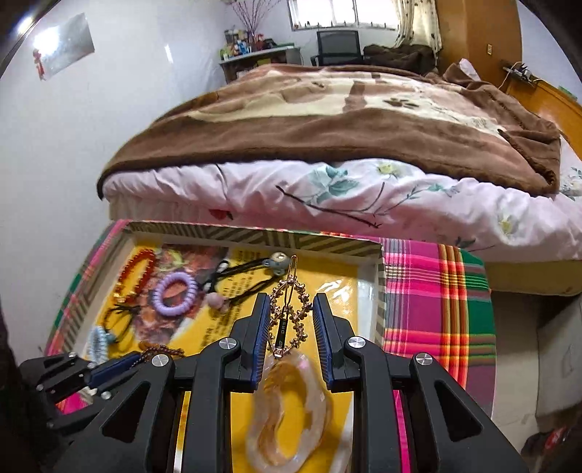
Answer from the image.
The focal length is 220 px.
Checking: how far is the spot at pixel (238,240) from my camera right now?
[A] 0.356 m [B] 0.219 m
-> B
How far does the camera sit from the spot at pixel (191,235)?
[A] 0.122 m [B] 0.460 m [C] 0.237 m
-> C
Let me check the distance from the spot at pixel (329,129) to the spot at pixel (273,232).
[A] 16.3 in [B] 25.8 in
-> A
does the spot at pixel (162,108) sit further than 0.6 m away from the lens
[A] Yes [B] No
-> A
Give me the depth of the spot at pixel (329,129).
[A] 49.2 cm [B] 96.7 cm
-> A
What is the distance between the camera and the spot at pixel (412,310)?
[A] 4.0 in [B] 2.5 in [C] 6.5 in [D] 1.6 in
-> C
